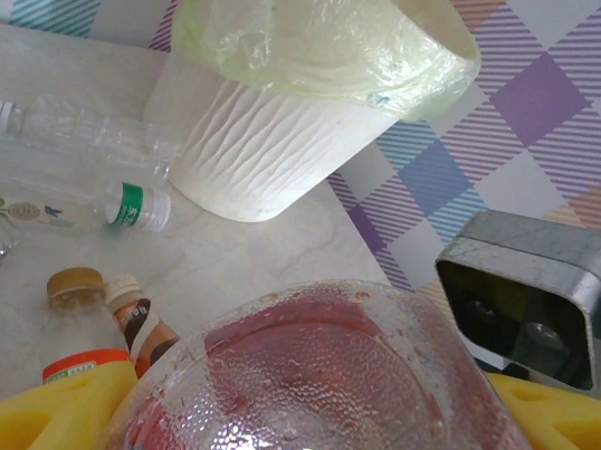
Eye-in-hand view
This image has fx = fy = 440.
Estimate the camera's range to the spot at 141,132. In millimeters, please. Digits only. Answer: 425
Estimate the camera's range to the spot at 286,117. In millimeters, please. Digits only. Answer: 391
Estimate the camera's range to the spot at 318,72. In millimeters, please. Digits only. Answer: 344
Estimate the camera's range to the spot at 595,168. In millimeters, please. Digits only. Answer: 542
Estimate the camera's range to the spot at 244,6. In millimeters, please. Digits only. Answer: 326
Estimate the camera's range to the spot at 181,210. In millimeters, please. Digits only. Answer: 487
